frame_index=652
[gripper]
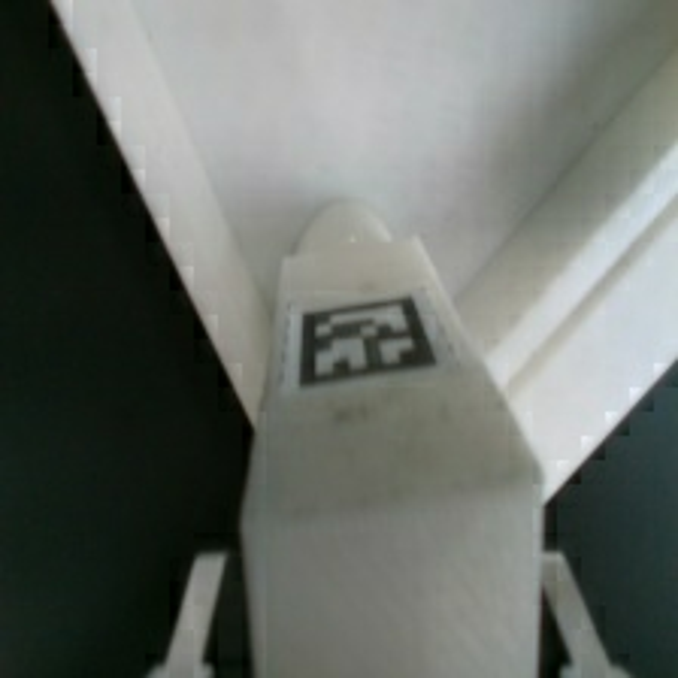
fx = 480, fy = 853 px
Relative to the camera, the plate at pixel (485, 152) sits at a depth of 13.4 cm.
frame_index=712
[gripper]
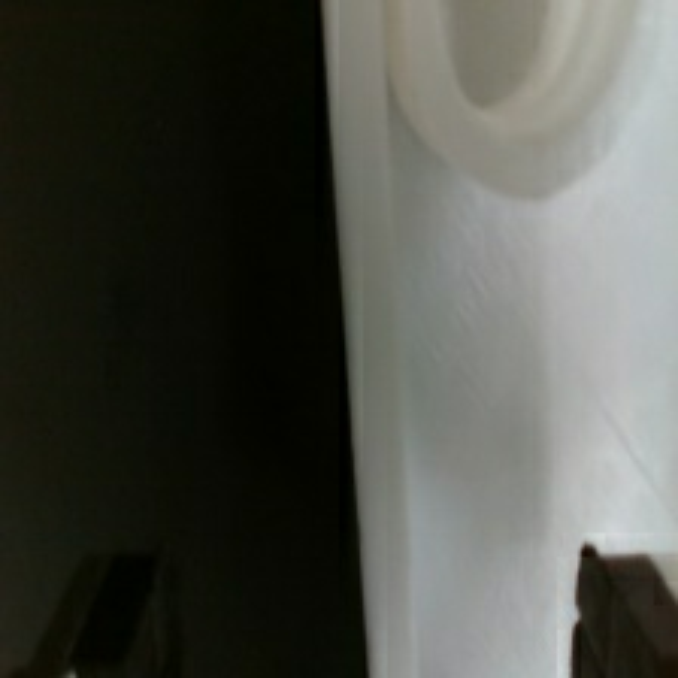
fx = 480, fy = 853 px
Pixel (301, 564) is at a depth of 8.6 cm.
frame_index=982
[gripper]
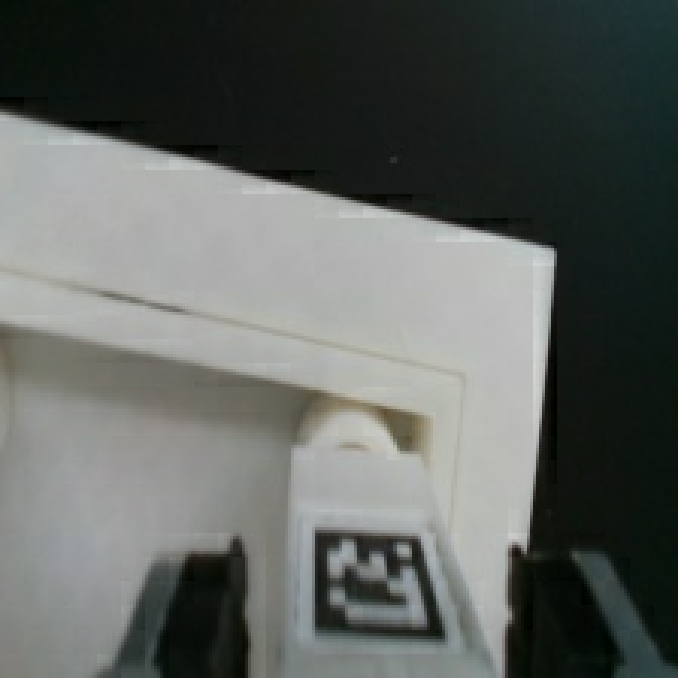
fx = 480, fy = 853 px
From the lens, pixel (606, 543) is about 15.9 cm away.
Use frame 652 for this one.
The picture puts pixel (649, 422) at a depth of 15.7 cm.
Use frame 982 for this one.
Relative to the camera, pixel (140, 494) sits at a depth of 14.5 cm.
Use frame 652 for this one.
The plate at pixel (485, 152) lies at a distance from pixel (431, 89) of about 1.9 cm.
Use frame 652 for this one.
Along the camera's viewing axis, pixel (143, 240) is 13.0 cm out.
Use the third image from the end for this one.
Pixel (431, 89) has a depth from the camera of 13.0 cm.
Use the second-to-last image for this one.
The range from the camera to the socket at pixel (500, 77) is 8.5 cm.
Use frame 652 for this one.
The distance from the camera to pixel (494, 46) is 12.9 cm.
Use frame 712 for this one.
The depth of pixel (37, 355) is 8.9 cm.
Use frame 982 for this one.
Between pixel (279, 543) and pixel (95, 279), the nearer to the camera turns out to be pixel (95, 279).
